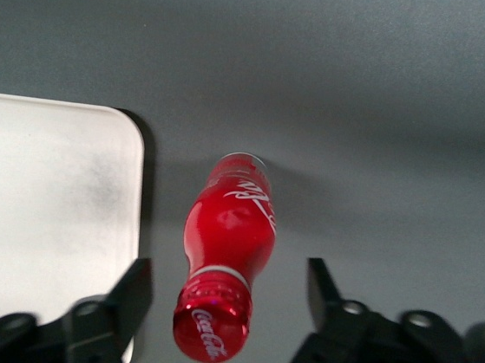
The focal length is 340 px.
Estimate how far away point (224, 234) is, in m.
0.152
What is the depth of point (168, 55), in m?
0.272
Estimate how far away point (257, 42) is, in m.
0.269
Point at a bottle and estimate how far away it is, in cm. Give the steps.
Pixel: (229, 229)
Endpoints: (186, 253), (266, 262)
Apparent size = sqrt((266 - 186)^2 + (262 - 253)^2) = 81 px
Actual size: about 3.9 cm
Distance = focal length * actual size / apparent size = 340 * 3.9 / 81 = 16.4 cm
